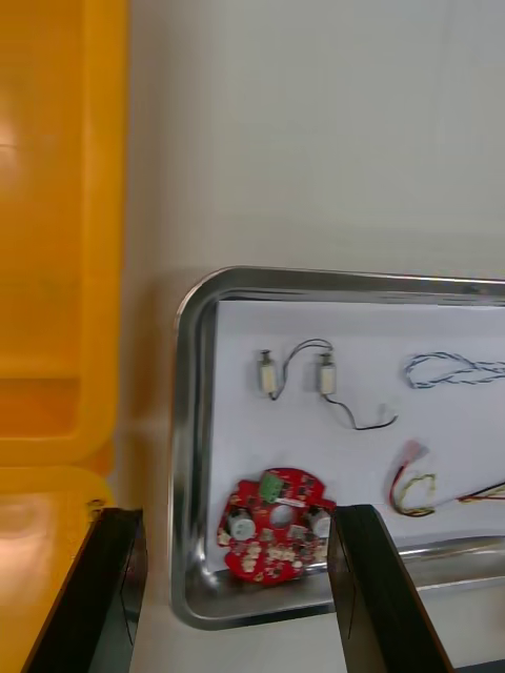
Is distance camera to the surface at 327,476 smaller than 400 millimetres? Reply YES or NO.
YES
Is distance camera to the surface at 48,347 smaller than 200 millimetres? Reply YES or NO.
NO
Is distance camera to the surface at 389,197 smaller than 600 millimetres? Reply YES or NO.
YES
